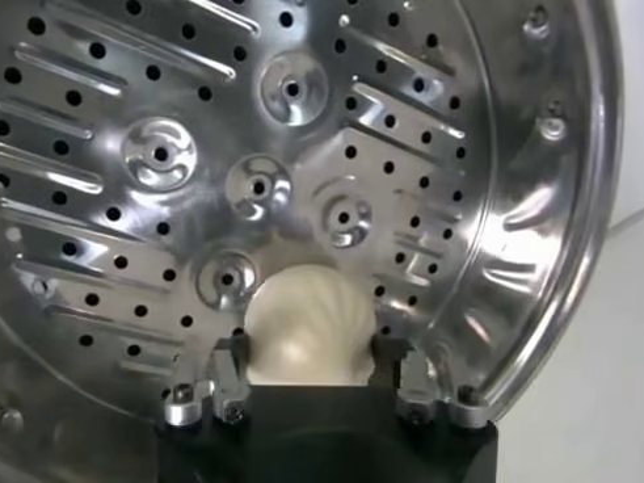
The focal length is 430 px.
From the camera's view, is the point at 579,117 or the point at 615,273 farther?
the point at 615,273

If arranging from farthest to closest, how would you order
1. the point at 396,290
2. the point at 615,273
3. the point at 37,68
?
the point at 615,273 > the point at 396,290 > the point at 37,68

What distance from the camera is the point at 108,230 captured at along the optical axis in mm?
203

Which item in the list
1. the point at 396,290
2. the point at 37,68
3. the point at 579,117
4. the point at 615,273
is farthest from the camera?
the point at 615,273

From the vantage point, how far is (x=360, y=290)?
0.806 ft

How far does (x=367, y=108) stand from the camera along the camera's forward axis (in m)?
0.23

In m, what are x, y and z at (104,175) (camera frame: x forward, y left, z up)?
(0.197, 0.104, 0.031)

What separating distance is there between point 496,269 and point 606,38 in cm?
11.7

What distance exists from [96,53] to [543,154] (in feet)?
0.71

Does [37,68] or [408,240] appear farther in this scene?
[408,240]

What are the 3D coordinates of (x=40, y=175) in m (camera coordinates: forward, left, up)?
(0.188, 0.130, 0.030)

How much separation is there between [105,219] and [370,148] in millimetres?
141

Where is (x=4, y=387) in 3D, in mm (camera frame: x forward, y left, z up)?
(177, 139, -64)

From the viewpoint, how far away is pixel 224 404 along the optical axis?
5.63 inches

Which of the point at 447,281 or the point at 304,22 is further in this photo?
the point at 447,281

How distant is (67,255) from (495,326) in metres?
0.21

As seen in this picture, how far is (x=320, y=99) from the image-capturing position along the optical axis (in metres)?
0.22

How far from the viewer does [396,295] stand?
262 mm

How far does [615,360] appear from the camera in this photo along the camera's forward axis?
1.911 ft

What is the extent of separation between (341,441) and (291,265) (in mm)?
115

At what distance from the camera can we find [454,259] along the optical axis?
0.27 metres

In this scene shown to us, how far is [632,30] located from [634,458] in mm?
576

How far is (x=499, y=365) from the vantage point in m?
0.20
